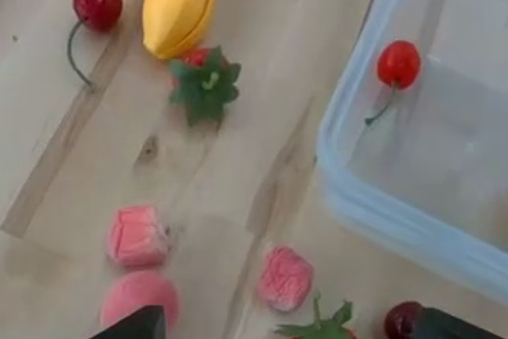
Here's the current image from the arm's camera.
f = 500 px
### Printed on a clear overhead transparency and flipped over, which side of the red cherry near [401, 318] would the pink berry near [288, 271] show up on, left or right?
Right.

### If a laser pointer's dot moved from the pink berry to the red cherry near [401, 318] on a screen displaying this picture, would it travel right or left?
Right.

